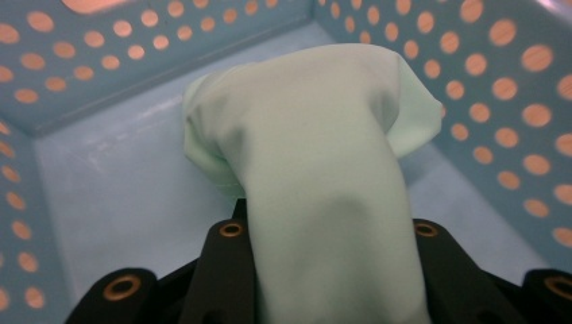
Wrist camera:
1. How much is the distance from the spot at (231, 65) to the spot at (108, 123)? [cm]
roughly 8.2 centimetres
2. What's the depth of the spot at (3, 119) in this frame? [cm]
Roughly 14.9 centimetres from the viewpoint.
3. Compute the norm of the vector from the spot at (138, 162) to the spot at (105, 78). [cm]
Approximately 5.4 centimetres.
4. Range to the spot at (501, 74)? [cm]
About 11.5 centimetres from the camera.
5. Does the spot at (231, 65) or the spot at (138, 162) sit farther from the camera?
I think the spot at (231, 65).
